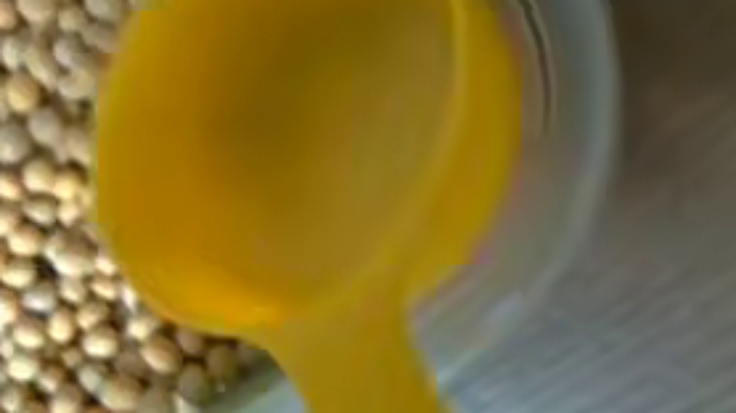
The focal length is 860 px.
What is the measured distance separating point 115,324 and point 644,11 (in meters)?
0.121

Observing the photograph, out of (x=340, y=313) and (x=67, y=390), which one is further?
(x=67, y=390)

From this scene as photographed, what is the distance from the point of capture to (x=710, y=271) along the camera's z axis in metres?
0.179

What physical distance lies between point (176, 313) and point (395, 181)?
3.8cm

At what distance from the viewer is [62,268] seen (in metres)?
0.155

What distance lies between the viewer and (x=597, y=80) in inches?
4.26

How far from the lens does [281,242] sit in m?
0.129

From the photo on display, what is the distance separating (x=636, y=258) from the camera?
0.181 meters

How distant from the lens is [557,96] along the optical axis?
0.112m

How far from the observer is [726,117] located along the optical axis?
0.175 metres

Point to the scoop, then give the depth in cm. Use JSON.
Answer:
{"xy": [303, 154], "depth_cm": 13.3}

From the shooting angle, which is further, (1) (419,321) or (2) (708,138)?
(2) (708,138)

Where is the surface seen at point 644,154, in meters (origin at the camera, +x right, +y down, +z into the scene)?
(0.057, -0.010, 0.179)

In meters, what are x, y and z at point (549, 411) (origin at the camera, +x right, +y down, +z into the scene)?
(0.040, 0.045, 0.188)

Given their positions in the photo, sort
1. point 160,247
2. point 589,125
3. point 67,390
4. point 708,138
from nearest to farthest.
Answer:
point 589,125 → point 160,247 → point 67,390 → point 708,138

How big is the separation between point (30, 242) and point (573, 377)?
115mm

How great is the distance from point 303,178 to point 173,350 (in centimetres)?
4.2

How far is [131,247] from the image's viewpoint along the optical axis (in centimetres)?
13.0
